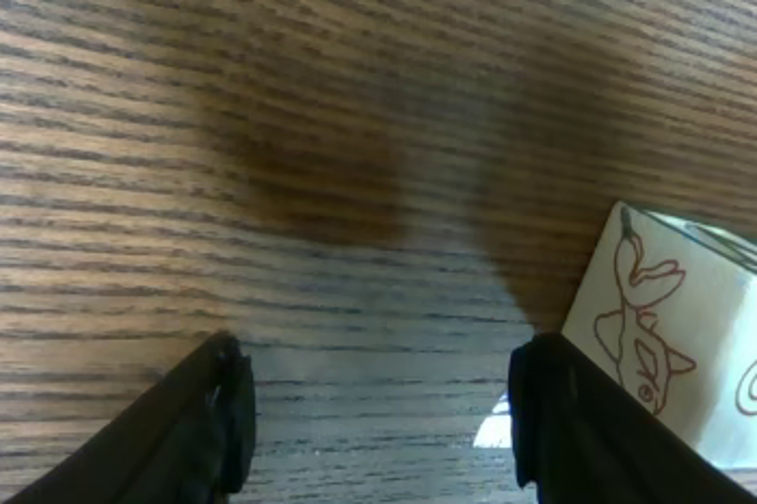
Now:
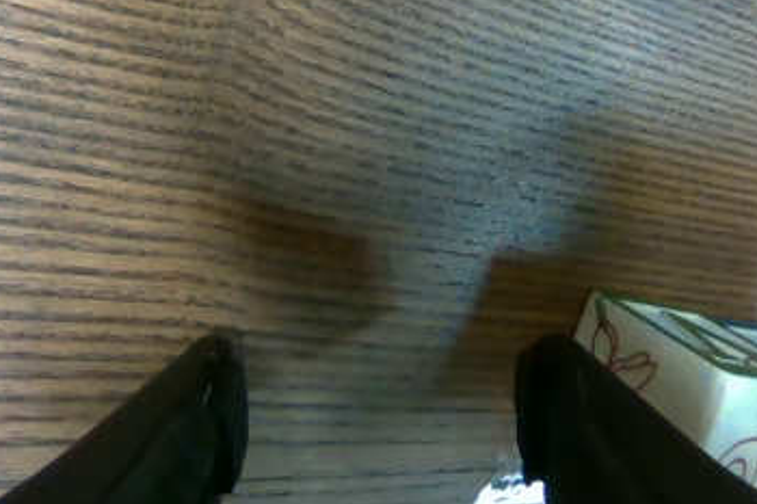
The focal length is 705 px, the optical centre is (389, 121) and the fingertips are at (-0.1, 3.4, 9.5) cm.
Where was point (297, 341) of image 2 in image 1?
[309, 240]
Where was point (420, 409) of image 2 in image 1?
[436, 317]
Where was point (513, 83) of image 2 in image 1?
out of view
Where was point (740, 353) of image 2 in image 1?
out of view
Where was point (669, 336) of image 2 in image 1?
[699, 243]
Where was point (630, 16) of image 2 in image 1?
out of view
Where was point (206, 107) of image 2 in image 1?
out of view
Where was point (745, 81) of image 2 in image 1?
out of view
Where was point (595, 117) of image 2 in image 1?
[629, 15]
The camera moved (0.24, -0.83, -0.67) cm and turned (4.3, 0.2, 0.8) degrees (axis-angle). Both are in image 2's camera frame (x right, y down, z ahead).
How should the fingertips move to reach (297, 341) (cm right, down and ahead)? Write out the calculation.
Match in image 1: (309, 240)
Lens distortion: small
With the camera's turn undone = (309, 240) rotated by (-4.3, -0.2, -0.8) degrees = (307, 296)
Shift in y = 296 - 341 = -45 px
Pixels from centre = 296 - 121 = 175 px
Depth = (focal length * move down - pixels from centre * move ahead) / shift = (705 * (-0.83) - 175 * (-0.67)) / (-45) = (-585.15 - (-117.25)) / (-45) = -467.9 / (-45) = 10.4 cm
Right of the camera = (x - centre x) * depth / focal length = (297 - 389) * 10.4 / 705 = -1.4 cm
Down from the camera = (y - centre y) * depth / focal length = (341 - 121) * 10.4 / 705 = 3.2 cm
Offset = (right, down, depth) - fingertips = (-1.4, 3.2, 10.4) - (-0.1, 3.4, 9.5) = (-1.3, -0.2, 0.9) cm
If I closed now, would that point be between the fingertips? maybe
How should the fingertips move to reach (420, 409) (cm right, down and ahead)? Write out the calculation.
Match in image 1: (436, 317)
Lens distortion: small
With the camera's turn undone = (436, 317) rotated by (-4.3, -0.2, -0.8) degrees = (438, 375)
Shift in y = 375 - 409 = -34 px
Pixels from centre = 375 - 121 = 254 px
Depth = (focal length * move down - pixels from centre * move ahead) / shift = (705 * (-0.83) - 254 * (-0.67)) / (-34) = (-585.15 - (-170.18)) / (-34) = -414.97 / (-34) = 12.2 cm
Right of the camera = (x - centre x) * depth / focal length = (420 - 389) * 12.2 / 705 = 0.5 cm
Down from the camera = (y - centre y) * depth / focal length = (409 - 121) * 12.2 / 705 = 5.0 cm
Offset = (right, down, depth) - fingertips = (0.5, 5.0, 12.2) - (-0.1, 3.4, 9.5) = (0.6, 1.6, 2.7) cm
If I closed now, would that point be between the fingertips? no
